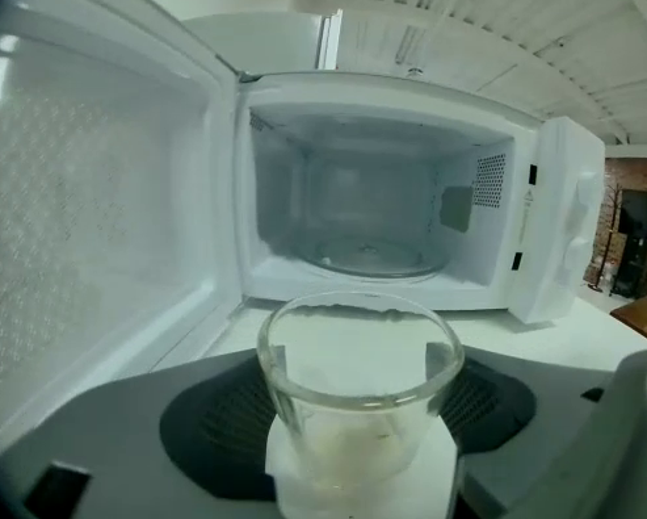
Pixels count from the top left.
is the camera less than 1500 mm away from the spot at 362,61
Answer:
no
Quick check: how far is the spot at 487,200 from the spot at 504,112 in mm? Reply in plain English.
Answer:
About 110 mm, straight-line.
distance from camera to the spot at 362,111 in mm? Reply in plain English.
Answer:
Around 163 mm.
